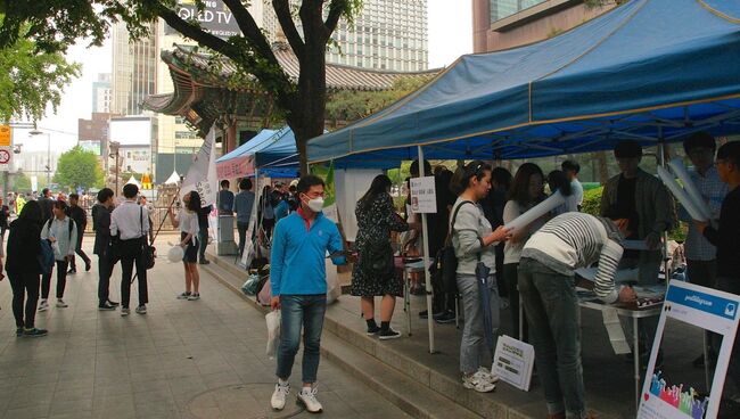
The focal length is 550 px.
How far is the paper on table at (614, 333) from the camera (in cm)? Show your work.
Edge pixels: (606, 306), (623, 354)
Actual size ≈ 34.2 cm
Size in pixels = √((623 − 606)² + (354 − 306)²) = 51 px
Depth = focal length × actual size ÷ size in pixels = 550 × 34.2 ÷ 51 = 368.8 cm
